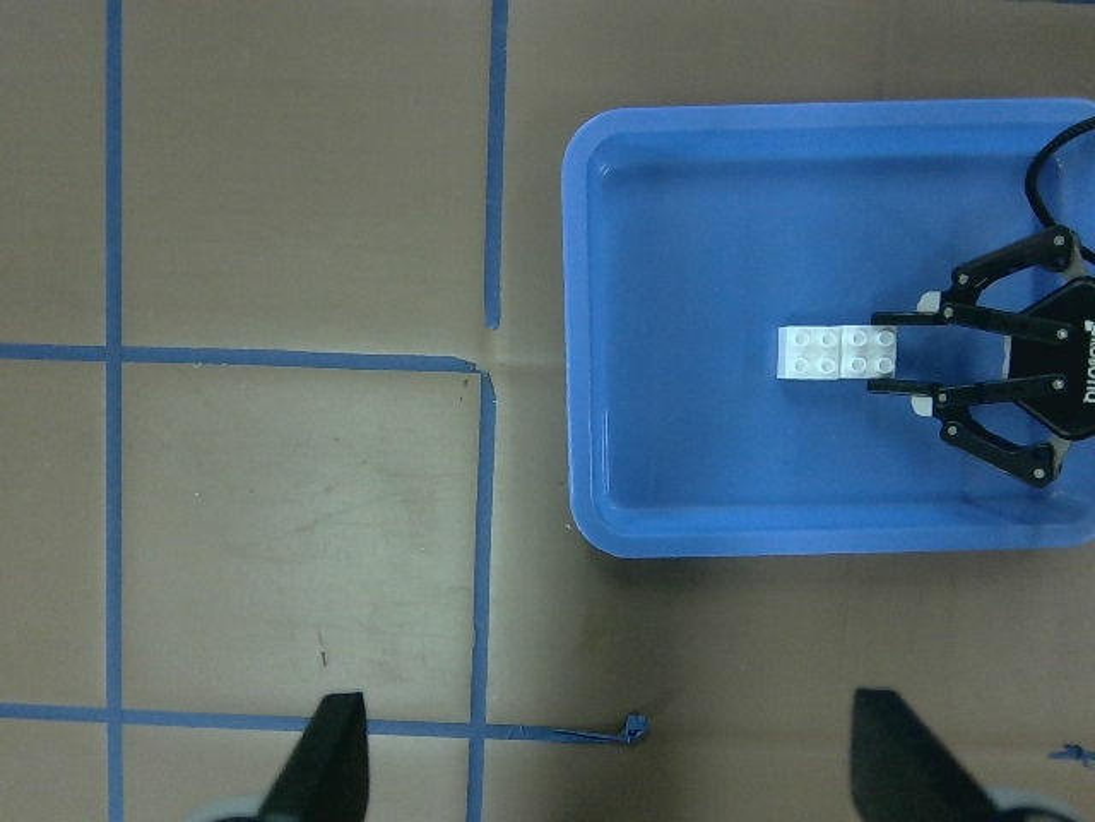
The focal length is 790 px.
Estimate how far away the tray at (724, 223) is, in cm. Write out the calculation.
Real span ≈ 26.3 cm
Edge pixels: (827, 105), (838, 552)
Span in the image = sqrt((838 - 827)^2 + (552 - 105)^2) = 447 px
Depth = focal length * real span / span in the image = 790 * 26.3 / 447 = 46.5 cm
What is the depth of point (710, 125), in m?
0.457
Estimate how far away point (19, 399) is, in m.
0.508
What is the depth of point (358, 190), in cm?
49.6
